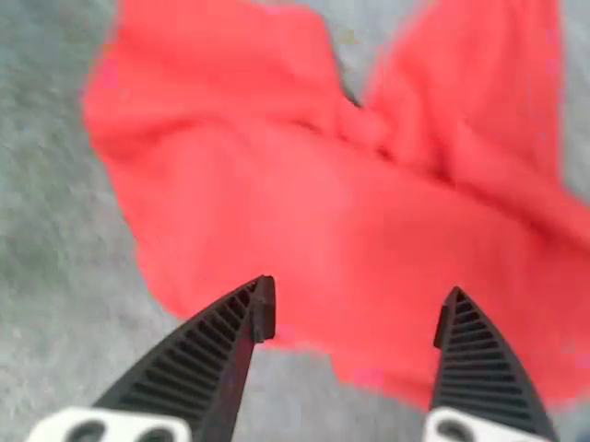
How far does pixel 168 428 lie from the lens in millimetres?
73

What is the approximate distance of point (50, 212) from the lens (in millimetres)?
232

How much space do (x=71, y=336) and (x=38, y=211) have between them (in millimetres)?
75

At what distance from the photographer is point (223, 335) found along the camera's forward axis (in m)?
0.107

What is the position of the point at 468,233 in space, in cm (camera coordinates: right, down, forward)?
(10.1, 0.7, 25.6)

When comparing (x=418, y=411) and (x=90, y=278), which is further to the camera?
(x=418, y=411)

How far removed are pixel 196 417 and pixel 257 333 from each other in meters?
0.042

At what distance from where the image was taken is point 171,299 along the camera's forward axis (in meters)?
0.247

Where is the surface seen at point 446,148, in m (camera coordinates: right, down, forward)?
(0.084, -0.043, 0.246)

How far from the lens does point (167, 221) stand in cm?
23.8

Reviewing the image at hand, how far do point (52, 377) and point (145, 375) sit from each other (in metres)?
0.209

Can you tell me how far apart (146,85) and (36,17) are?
0.208 ft

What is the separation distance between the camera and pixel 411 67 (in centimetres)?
23.5

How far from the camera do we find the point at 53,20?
0.215m

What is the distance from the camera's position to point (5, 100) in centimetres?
21.9

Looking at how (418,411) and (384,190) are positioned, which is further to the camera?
(418,411)

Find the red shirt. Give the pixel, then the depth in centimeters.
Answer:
(304, 184), 24.1 centimeters
